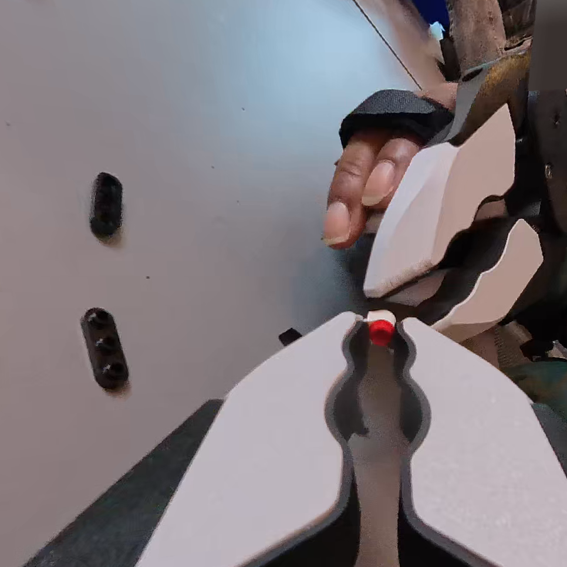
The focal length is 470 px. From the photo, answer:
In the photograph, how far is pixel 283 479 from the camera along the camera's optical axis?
0.244 ft

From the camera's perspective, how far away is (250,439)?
8.4cm

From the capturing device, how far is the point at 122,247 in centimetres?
17.3

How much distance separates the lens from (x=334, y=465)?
76 mm

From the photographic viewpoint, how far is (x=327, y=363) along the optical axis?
10.3cm

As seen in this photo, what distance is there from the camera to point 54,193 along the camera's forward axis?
0.169 m

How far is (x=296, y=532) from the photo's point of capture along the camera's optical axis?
6.4 cm

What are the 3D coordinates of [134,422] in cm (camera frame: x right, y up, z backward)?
(-3.9, -4.0, -13.8)

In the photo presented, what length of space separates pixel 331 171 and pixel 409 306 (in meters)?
0.145

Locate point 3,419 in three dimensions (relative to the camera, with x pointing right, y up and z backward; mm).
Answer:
(-62, -33, -121)

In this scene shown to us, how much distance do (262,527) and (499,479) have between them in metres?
0.038

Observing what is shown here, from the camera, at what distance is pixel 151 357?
0.154 metres

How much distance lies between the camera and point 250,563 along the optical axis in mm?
61

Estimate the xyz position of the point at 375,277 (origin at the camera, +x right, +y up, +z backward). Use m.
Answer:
(0.029, 0.001, -0.142)
